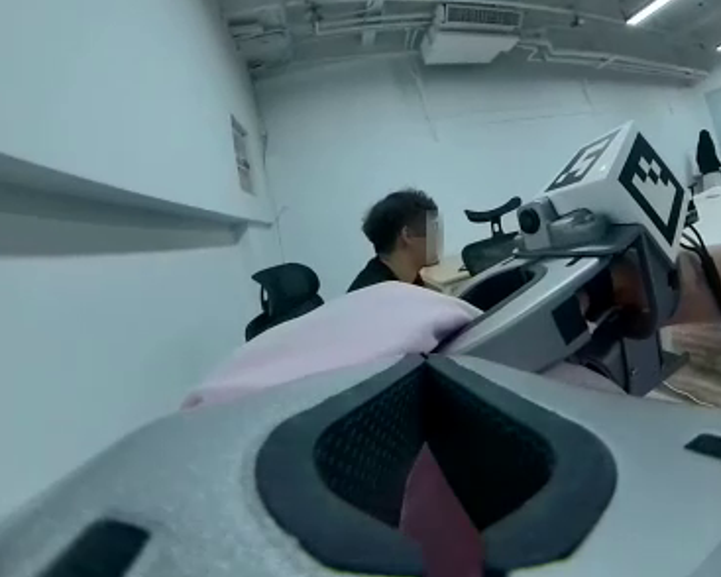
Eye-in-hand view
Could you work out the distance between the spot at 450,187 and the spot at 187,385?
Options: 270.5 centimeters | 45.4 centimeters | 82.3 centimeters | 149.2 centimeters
270.5 centimeters
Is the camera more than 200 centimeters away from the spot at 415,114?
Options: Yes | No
Yes
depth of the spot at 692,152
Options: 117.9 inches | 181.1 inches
117.9 inches
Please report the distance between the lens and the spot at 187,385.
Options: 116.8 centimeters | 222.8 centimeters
116.8 centimeters
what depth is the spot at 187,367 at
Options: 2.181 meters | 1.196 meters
1.196 meters
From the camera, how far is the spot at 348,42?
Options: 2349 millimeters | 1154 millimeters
2349 millimeters
